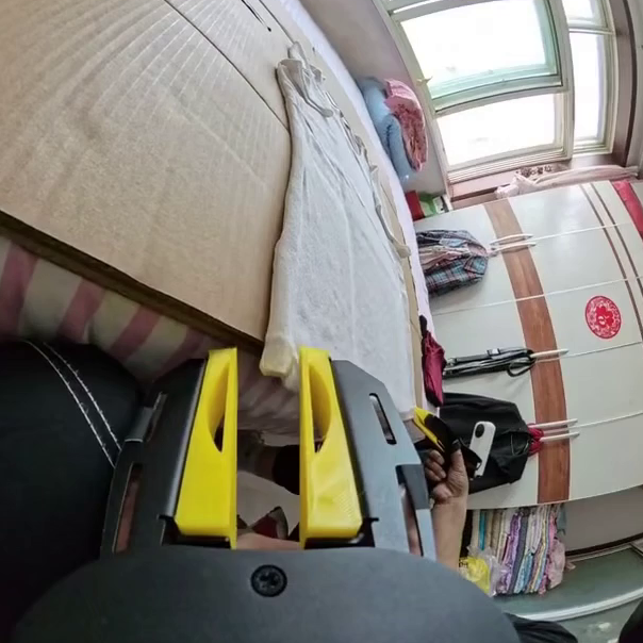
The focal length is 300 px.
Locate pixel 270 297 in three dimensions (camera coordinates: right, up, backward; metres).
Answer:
(-0.057, 0.028, -0.340)

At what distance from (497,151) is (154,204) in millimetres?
5624

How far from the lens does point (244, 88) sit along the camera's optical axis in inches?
14.95

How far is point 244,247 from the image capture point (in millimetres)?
312

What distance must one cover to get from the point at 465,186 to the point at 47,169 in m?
5.519

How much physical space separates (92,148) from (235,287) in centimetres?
18.1

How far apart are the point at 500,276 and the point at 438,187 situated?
1.747 meters

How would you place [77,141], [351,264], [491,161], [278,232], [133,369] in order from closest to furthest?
[77,141]
[133,369]
[278,232]
[351,264]
[491,161]

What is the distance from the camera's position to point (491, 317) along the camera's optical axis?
344.0 cm

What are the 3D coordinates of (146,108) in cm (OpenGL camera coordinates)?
(-14.8, 20.4, -20.5)

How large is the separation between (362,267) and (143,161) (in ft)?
1.836

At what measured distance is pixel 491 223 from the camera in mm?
3843

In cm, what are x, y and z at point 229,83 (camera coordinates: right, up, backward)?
(-11.2, 34.8, -34.2)

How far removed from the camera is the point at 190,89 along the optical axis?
26.4 cm

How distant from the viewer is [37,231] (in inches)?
4.72

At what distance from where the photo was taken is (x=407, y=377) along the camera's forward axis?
972 millimetres

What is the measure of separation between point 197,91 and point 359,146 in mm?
1102

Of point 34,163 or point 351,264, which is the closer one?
point 34,163

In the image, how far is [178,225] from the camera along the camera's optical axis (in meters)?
0.229

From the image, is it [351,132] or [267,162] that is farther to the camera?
[351,132]

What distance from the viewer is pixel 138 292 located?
0.198m

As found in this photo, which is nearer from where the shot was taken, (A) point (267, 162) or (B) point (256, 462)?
(A) point (267, 162)

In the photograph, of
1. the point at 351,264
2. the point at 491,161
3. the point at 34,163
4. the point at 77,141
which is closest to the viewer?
the point at 34,163
